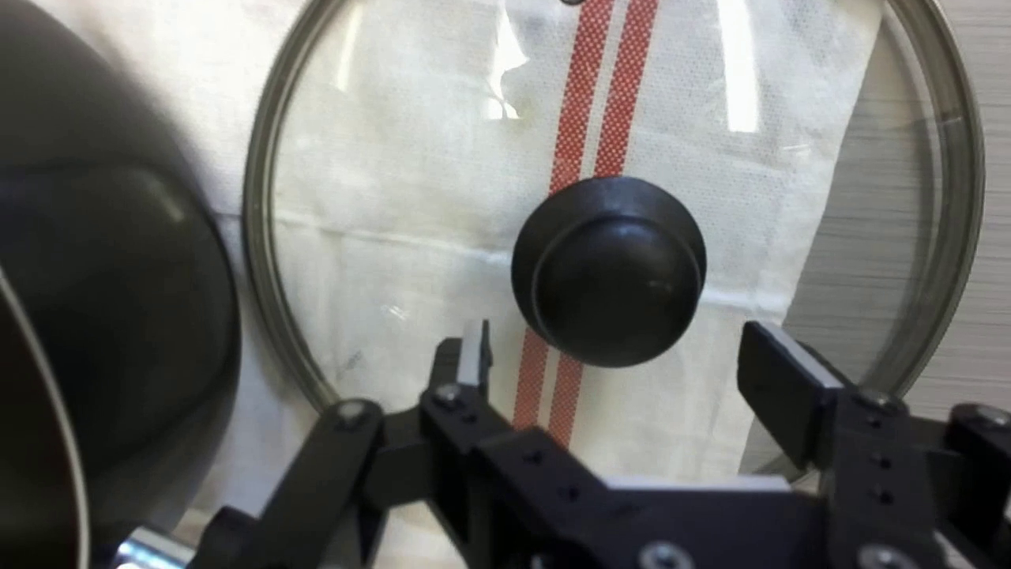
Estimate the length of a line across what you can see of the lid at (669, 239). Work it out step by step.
Physical size ≈ 25.8 cm
Edge pixels: (246, 239), (975, 239)
Apparent size = 975 − 246 = 729 px
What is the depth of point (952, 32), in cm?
18.6
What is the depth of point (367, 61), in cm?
19.6
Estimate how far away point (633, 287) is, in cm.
15.7
